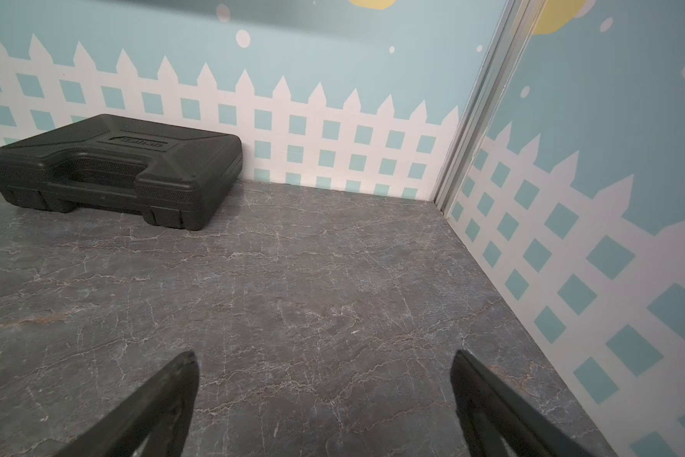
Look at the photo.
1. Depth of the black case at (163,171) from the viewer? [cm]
The camera is 30.4 cm from the black case at (163,171).
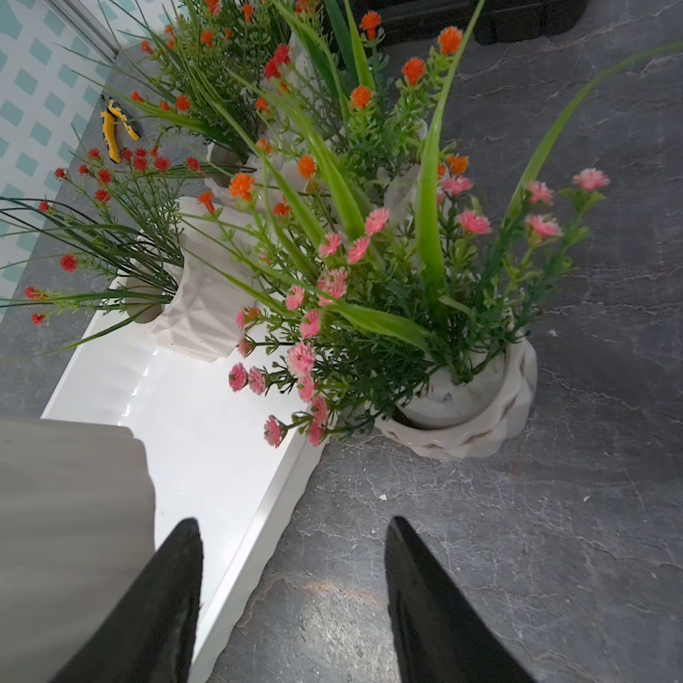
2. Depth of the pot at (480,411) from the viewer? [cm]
The camera is 17.6 cm from the pot at (480,411).
